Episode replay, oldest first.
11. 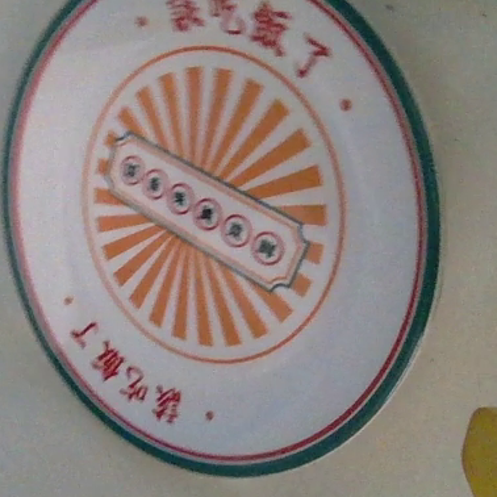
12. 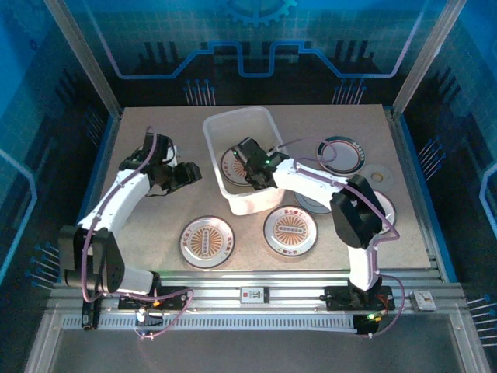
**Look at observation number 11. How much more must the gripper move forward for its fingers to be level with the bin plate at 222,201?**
100mm

